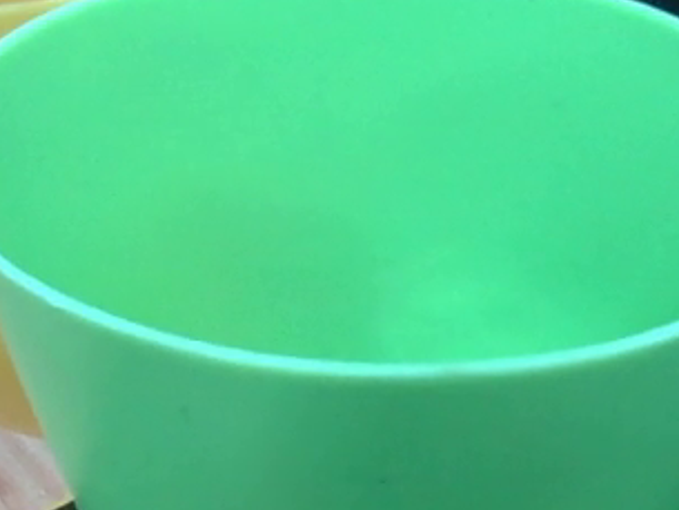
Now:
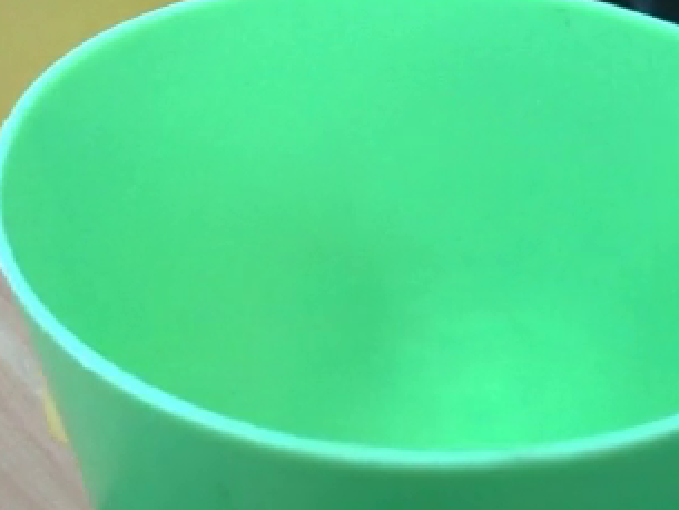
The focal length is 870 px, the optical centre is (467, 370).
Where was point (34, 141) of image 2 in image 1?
moved
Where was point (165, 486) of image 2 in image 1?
on the gripper
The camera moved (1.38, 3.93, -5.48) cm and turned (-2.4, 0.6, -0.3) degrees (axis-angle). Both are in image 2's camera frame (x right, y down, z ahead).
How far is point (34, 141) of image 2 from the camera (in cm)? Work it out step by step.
Match in image 1: it moved, so can't triangulate
Estimated depth ≈ 8.2 cm
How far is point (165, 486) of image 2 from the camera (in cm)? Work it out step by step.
Match in image 1: it moves with the camera, so can't triangulate
Estimated depth ≈ 6.4 cm
